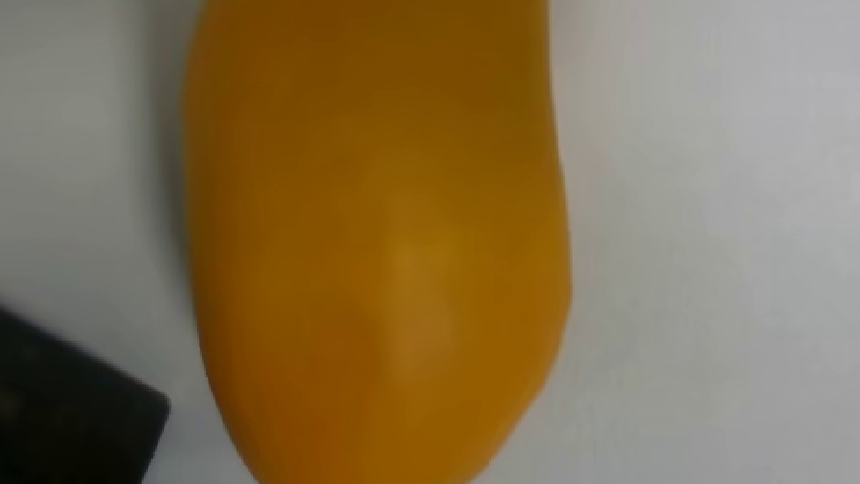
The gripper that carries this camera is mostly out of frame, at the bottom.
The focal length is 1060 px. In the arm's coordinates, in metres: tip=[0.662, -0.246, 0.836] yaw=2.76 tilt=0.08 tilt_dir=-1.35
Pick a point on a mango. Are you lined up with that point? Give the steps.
Mango: pixel (382, 183)
Spot straight below the gripper: (471, 307)
Offset right in the image ~ -0.013 m
Offset up in the image ~ 0.021 m
Image right, in the arm's axes = (cos(yaw), sin(yaw)) = (cos(2.76), sin(2.76)) = (-0.928, 0.372)
Image up, in the arm's axes = (-sin(yaw), cos(yaw)) = (-0.372, -0.928)
Move = offset right * image right + offset up * image up = -0.013 * (-0.928, 0.372) + 0.021 * (-0.372, -0.928) = (0.004, -0.024) m
Goal = tip + move = (0.662, -0.246) + (0.004, -0.024) = (0.666, -0.270) m
Length of the move = sqrt(0.004**2 + (-0.024)**2) = 0.024 m
Lined up (within 0.02 m)? 0.024 >= 0.02, so no
